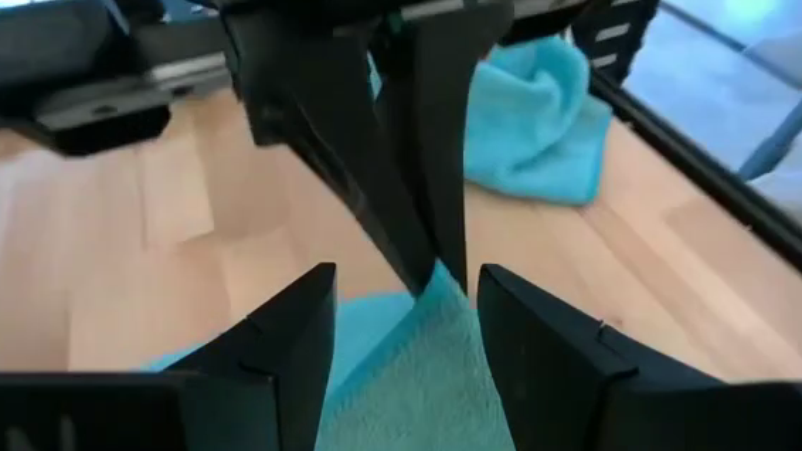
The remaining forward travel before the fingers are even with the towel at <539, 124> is 24 cm.
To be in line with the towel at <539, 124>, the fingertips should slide 11 cm right.
